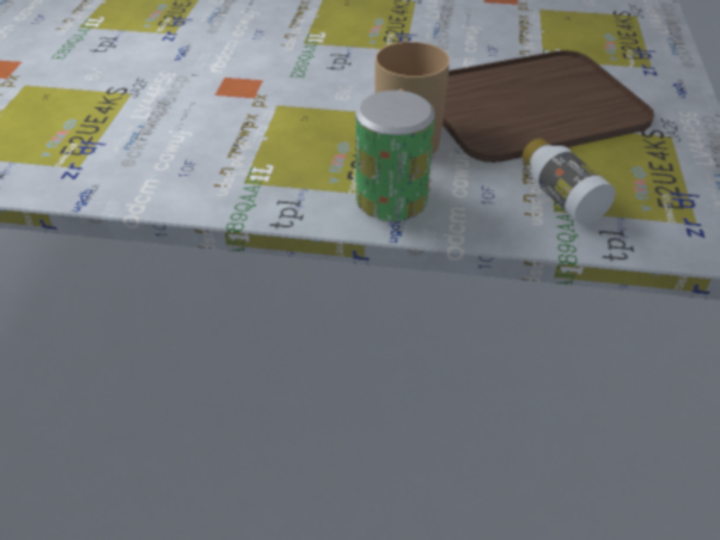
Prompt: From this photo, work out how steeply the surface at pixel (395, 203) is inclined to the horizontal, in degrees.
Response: 90°

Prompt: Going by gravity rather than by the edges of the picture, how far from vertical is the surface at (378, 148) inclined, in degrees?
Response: 0°

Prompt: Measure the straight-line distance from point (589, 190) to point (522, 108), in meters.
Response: 0.222m

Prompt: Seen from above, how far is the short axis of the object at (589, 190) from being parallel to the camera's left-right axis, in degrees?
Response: 26°

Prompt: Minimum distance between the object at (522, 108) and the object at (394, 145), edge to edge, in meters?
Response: 0.084m

